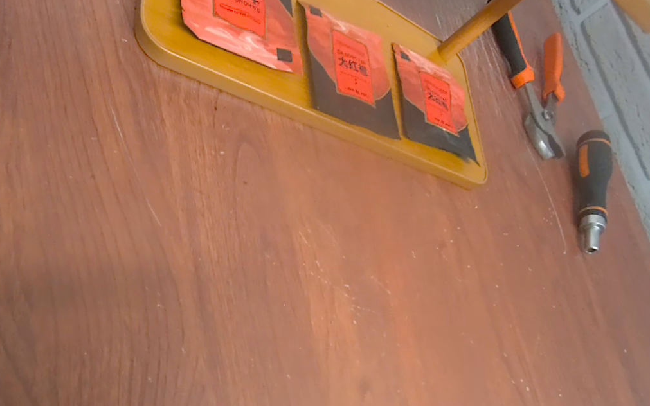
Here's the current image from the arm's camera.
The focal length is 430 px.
### Who is nearer to the camera, the point at [259, 210] or the point at [510, 173]?
[a] the point at [259, 210] [b] the point at [510, 173]
[a] the point at [259, 210]

### Depth order question: does the point at [190, 107] come after the point at [348, 45] going away from the camera?
[a] No [b] Yes
[a] No

### Estimate how far the point at [259, 210] lies from the point at [510, 173] in the physical scene.
[a] 11.7 inches [b] 18.0 inches
[a] 11.7 inches

### Tell me how far into the scene the point at [161, 160] sits, measured from the camera.
[a] 2.7 inches [b] 1.5 inches [c] 8.4 inches [d] 4.8 inches
[c] 8.4 inches

